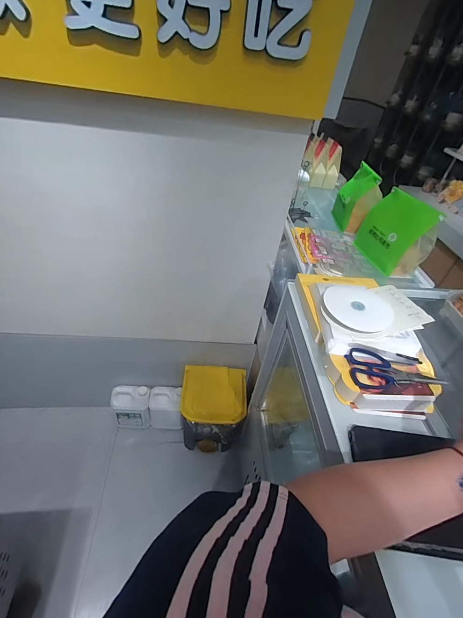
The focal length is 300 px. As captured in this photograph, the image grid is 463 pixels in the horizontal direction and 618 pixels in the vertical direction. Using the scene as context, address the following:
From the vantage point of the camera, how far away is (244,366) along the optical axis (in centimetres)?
140.2

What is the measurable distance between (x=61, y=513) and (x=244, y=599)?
1.319 m

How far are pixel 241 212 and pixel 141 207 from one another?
0.423 m

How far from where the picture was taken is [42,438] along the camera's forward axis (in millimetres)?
1448

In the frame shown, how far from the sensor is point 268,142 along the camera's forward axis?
0.893 metres

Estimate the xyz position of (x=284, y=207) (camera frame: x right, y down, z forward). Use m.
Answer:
(0.184, -0.352, 1.022)

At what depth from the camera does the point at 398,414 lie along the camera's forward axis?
20.43 inches

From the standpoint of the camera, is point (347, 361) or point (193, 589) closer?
point (193, 589)

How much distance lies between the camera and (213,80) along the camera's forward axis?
0.671 metres

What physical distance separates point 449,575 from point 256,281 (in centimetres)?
98.6

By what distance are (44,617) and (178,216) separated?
1400 mm

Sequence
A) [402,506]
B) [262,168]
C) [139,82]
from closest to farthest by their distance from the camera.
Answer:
[402,506]
[139,82]
[262,168]

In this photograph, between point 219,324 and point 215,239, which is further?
point 219,324

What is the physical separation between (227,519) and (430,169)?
9.453 feet

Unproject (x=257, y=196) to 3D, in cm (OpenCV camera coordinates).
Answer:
(9.3, -40.0, 105.5)

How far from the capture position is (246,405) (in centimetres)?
125.2

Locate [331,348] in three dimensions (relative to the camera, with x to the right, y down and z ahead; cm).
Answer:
(19.3, 7.6, 56.9)

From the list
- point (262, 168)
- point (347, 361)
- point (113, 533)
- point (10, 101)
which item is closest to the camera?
point (347, 361)

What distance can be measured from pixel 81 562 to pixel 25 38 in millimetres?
1527

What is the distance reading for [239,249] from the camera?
1209 mm

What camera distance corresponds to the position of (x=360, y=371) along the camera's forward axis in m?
0.537

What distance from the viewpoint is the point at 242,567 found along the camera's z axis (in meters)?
0.180

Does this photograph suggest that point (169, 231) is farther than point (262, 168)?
Yes
